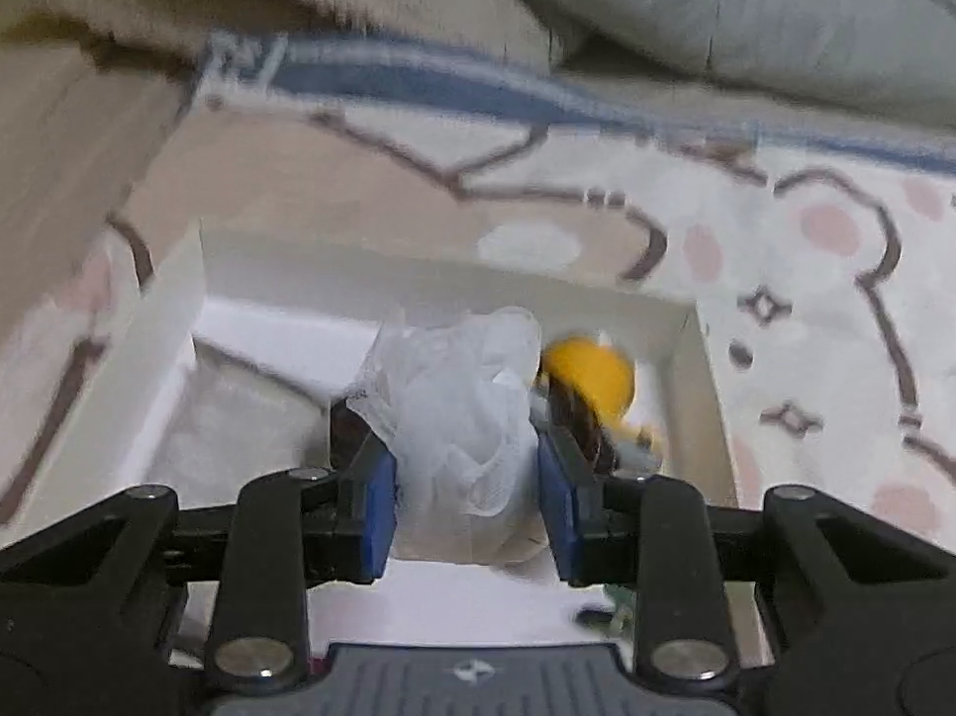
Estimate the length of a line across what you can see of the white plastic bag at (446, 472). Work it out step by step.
Physical span ≈ 4.8 cm
Edge pixels: (445, 326), (448, 560)
Span in the image = √((448 - 445)² + (560 - 326)²) = 234 px
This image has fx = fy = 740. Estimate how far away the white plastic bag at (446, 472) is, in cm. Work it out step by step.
Depth = focal length × physical span / span in the image = 740 × 4.8 / 234 = 15.2 cm
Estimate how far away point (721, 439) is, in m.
0.31
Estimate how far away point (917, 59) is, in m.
0.64
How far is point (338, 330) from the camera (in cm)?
39.7
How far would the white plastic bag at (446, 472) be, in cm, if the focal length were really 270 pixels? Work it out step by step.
Depth = focal length × physical span / span in the image = 270 × 4.8 / 234 = 5.5 cm
